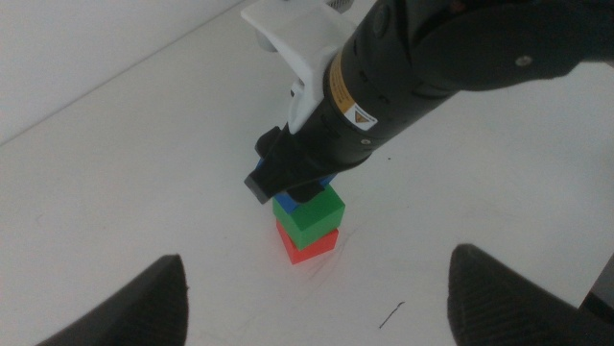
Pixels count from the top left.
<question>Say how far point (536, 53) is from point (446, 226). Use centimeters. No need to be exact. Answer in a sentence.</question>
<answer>They're about 38 centimeters apart.</answer>
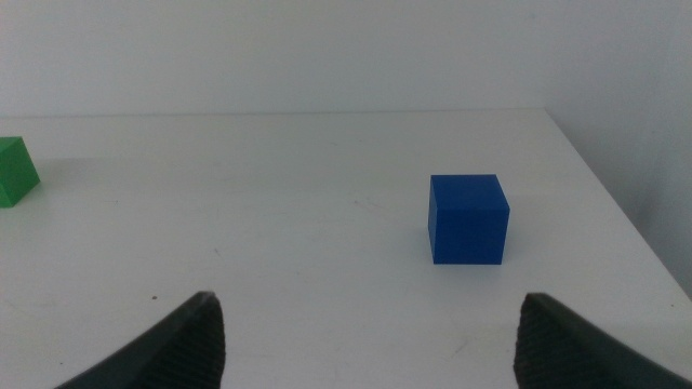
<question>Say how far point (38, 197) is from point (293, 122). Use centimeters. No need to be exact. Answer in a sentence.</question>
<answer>They're about 28 centimeters apart.</answer>
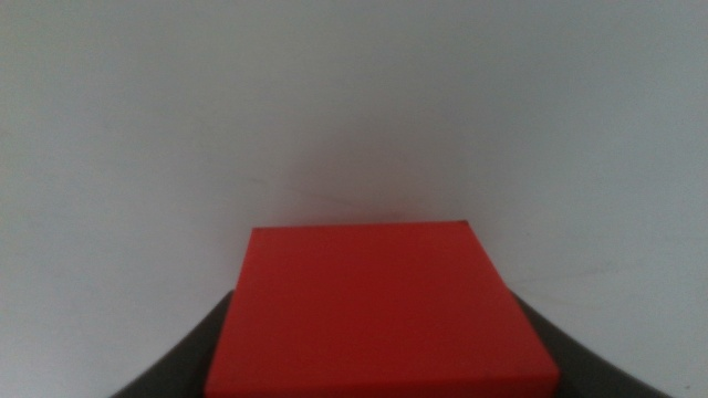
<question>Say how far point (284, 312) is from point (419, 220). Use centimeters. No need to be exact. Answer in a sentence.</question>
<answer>They're about 6 centimeters apart.</answer>
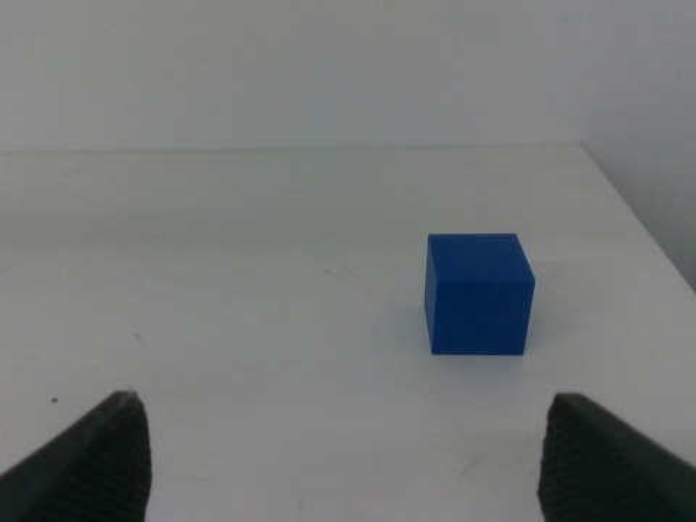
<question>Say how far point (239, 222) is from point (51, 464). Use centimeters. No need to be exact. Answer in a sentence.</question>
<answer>They're about 43 centimeters apart.</answer>
